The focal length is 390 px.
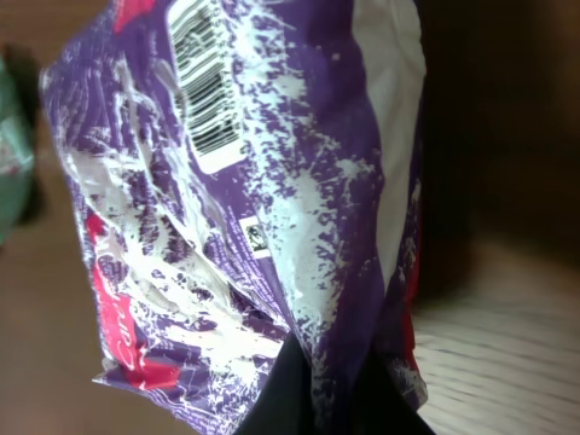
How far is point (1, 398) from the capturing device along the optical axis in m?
0.343

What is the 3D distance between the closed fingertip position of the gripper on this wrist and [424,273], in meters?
0.051

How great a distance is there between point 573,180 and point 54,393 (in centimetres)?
33.4

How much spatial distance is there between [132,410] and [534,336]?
220mm

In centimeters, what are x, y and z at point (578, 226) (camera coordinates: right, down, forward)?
(7.8, 0.2, 10.0)

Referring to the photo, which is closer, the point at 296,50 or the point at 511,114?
the point at 296,50

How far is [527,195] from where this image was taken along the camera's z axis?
0.348 ft

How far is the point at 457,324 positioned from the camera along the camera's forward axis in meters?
0.122

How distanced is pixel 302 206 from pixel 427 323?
0.082m

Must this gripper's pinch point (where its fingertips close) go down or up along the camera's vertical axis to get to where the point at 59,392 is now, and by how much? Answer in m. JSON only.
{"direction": "down", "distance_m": 0.087}

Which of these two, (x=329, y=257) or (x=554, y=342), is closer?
(x=329, y=257)

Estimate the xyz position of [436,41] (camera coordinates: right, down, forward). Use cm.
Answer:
(4.4, -5.3, 11.5)

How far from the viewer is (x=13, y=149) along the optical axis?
0.252 meters

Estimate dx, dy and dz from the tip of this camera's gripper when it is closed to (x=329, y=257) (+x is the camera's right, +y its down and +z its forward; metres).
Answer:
(0.000, -0.027, -0.026)

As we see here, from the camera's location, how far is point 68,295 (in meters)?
0.259

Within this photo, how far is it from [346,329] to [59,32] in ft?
0.797

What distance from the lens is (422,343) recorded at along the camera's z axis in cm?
12.9

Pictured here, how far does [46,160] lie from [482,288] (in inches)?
10.07

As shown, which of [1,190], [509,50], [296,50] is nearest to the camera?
[296,50]

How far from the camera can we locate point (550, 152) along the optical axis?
0.102 m

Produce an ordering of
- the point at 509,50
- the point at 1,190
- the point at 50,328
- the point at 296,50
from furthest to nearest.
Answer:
1. the point at 50,328
2. the point at 1,190
3. the point at 509,50
4. the point at 296,50

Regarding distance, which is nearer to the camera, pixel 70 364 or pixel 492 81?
pixel 492 81

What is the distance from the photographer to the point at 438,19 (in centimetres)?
11.4

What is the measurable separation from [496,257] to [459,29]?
68mm

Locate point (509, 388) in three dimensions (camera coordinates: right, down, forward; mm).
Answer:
(67, 53, 115)

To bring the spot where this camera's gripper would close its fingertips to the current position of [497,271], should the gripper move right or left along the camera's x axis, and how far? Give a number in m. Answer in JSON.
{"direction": "right", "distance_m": 0.055}

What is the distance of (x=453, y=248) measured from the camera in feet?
0.392
